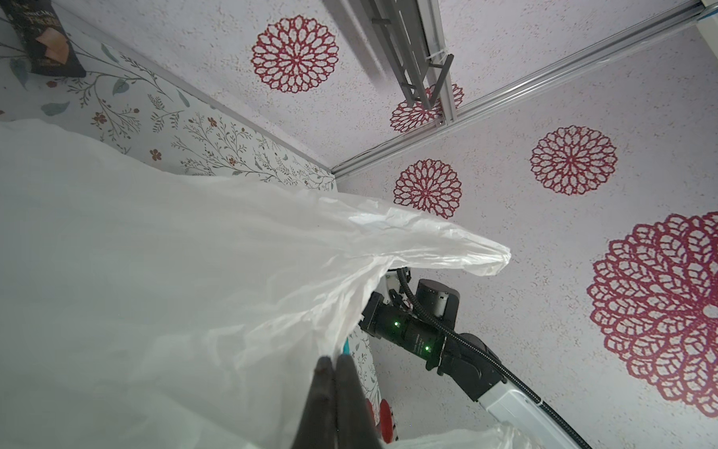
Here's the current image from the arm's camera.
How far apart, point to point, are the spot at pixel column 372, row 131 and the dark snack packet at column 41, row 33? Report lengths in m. I'd say 0.665 m.
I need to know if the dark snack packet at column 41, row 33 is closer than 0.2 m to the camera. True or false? false
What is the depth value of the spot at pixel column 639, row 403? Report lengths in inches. That's 25.1 in.
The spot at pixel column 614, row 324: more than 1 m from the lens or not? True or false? false
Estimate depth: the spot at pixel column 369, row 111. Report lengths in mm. Estimated at 706 mm.
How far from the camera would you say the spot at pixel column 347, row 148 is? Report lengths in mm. It's about 847 mm away.
